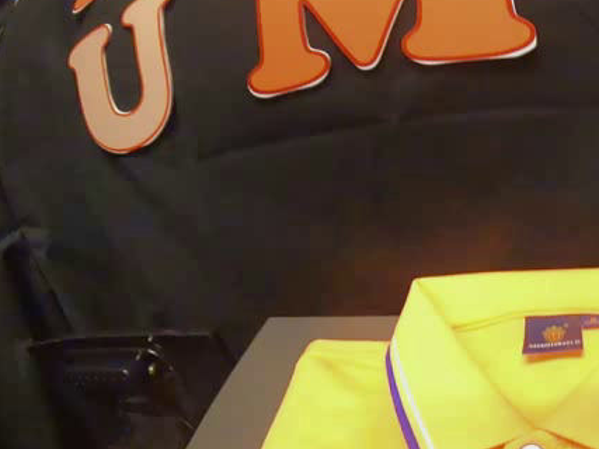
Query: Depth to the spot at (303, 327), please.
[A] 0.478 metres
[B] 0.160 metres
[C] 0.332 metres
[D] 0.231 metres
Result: [C] 0.332 metres
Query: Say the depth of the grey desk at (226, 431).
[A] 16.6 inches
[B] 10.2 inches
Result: [B] 10.2 inches
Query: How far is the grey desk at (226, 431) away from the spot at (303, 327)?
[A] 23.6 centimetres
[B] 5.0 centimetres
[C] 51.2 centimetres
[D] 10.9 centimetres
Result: [D] 10.9 centimetres
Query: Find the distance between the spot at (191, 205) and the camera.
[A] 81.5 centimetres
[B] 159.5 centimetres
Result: [A] 81.5 centimetres
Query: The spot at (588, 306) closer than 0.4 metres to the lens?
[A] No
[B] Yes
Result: [B] Yes
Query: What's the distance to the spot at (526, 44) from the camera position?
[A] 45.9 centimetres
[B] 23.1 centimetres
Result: [A] 45.9 centimetres
